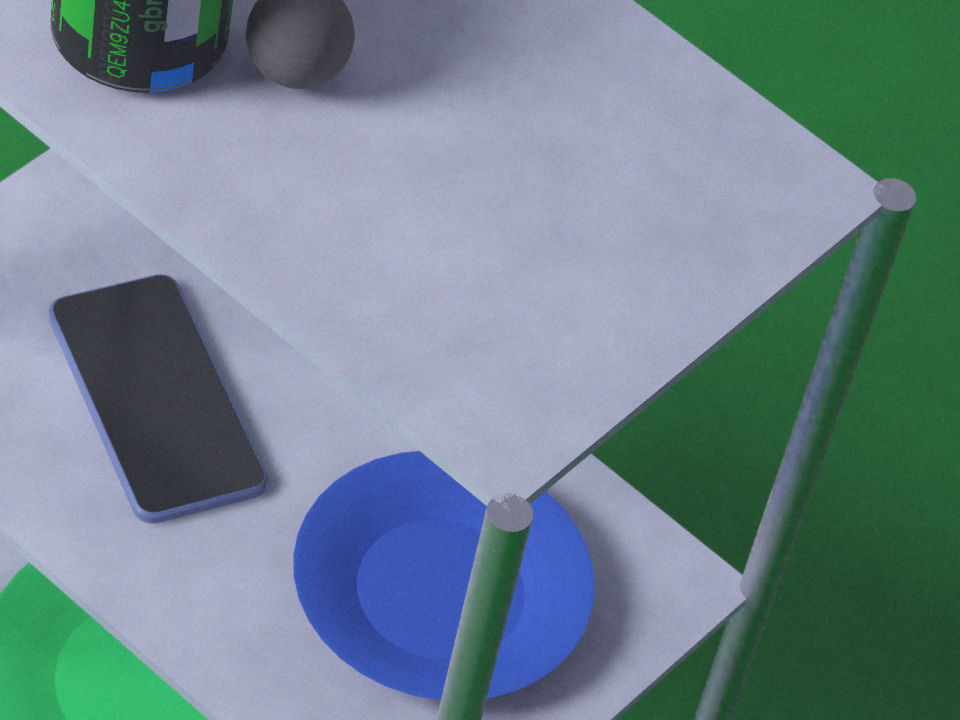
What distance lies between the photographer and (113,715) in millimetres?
2064

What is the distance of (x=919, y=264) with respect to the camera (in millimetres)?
2377

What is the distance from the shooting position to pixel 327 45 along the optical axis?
1536 millimetres

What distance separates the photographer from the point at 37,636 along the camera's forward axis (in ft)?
6.83

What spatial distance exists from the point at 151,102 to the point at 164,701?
60.8cm

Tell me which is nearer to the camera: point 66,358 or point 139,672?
point 66,358

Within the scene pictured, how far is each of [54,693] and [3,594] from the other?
0.214ft

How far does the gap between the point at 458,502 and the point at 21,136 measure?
0.64 m

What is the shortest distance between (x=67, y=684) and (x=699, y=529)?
406 millimetres

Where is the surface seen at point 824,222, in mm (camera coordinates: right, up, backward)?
(149, 59, -1561)

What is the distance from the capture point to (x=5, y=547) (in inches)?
83.86

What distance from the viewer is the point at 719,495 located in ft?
7.33

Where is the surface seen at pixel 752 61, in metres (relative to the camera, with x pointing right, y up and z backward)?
(0.186, 0.204, -2.470)

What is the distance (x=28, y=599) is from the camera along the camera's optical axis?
82.21 inches

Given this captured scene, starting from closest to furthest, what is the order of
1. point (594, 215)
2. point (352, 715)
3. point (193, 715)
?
point (594, 215), point (352, 715), point (193, 715)

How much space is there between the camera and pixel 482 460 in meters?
1.46

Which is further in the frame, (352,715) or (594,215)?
(352,715)

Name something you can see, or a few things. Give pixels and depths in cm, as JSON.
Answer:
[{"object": "plate", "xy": [415, 574], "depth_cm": 178.3}]
